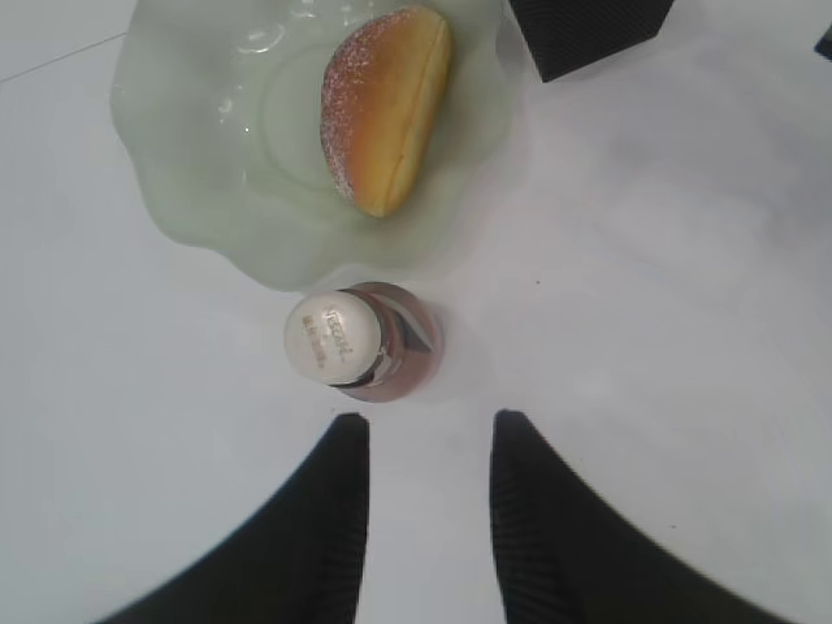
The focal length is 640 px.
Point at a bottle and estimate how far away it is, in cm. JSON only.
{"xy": [365, 338], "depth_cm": 21.4}
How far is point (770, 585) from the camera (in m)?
0.34
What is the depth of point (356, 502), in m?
0.10
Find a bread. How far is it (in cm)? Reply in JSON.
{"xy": [385, 77], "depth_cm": 32.8}
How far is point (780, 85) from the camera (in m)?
0.36
